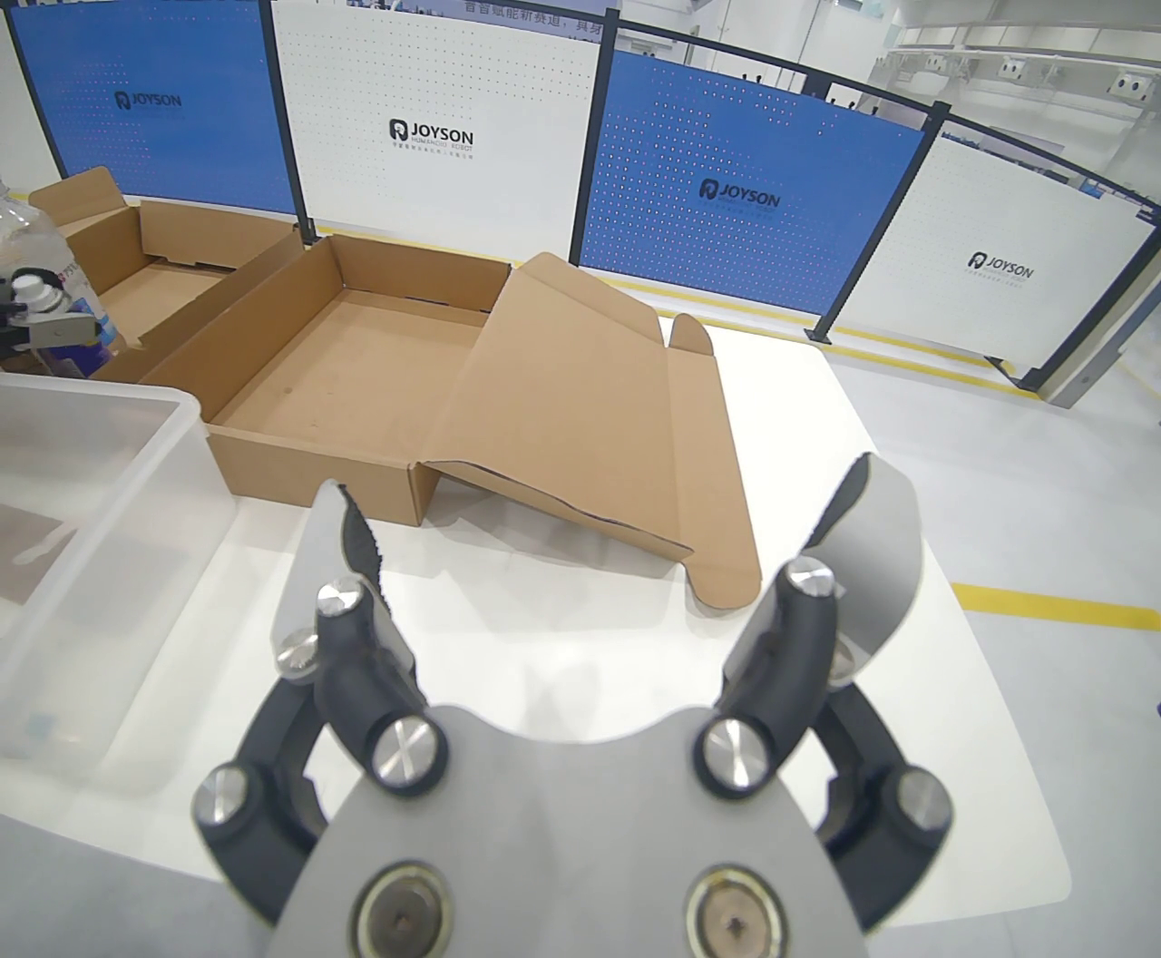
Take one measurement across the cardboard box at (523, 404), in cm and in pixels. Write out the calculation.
Actual span ≈ 48.0 cm
Opposite edges: (204, 329), (735, 455)
Apparent span = √((735 - 204)² + (455 - 329)²) = 546 px
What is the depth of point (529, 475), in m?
0.301
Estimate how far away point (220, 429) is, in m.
0.270
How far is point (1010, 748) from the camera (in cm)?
26.9
